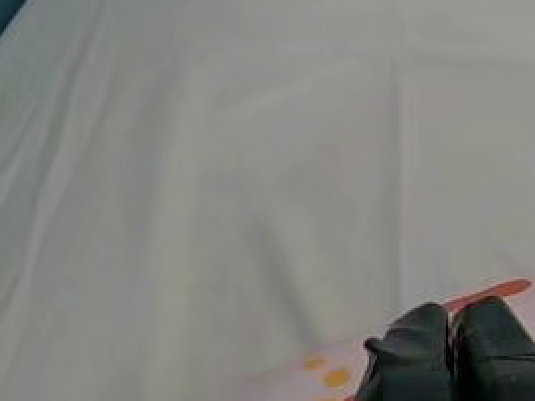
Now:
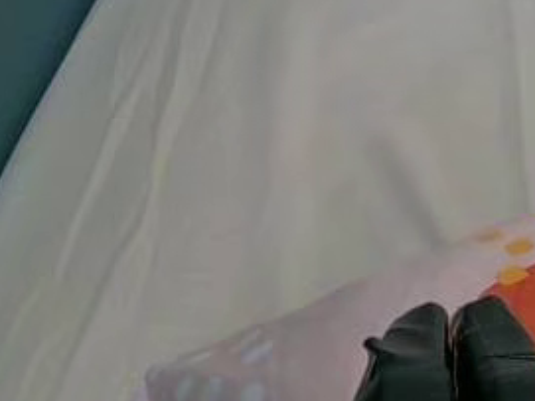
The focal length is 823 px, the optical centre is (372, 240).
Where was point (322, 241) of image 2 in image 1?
[192, 327]
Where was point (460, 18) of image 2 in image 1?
[347, 92]
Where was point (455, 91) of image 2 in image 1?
[335, 169]
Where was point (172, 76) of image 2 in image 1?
[55, 144]
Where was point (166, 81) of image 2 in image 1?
[48, 150]
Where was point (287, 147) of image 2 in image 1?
[164, 224]
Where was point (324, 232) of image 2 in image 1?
[194, 316]
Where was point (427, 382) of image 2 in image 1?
on the gripper
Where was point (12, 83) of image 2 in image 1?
out of view
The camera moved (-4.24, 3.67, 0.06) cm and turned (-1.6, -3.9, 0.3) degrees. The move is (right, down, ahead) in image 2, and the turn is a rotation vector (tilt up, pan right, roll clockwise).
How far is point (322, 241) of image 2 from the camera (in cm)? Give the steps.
In image 1: (192, 327)
Lens distortion: small
Corrected for the turn = (192, 327) rotated by (1.6, 3.9, -0.3) degrees = (251, 304)
Parallax in x = 251 - 322 = -71 px
Pixels from centre = 251 - 372 = -121 px
Depth = (focal length * move right - pixels from centre * move ahead) / parallax = (823 * (-4.24) - (-121) * 0.06) / (-71) = (-3489.52 - (-7.26)) / (-71) = -3482.26 / (-71) = 49.0 cm
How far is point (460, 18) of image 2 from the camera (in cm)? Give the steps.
In image 1: (347, 92)
Lens distortion: small
Corrected for the turn = (347, 92) rotated by (1.6, 3.9, -0.3) degrees = (402, 68)
Parallax in x = 402 - 460 = -58 px
Pixels from centre = 402 - 372 = 30 px
Depth = (focal length * move right - pixels from centre * move ahead) / parallax = (823 * (-4.24) - 30 * 0.06) / (-58) = (-3489.52 - 1.8) / (-58) = -3491.32 / (-58) = 60.2 cm
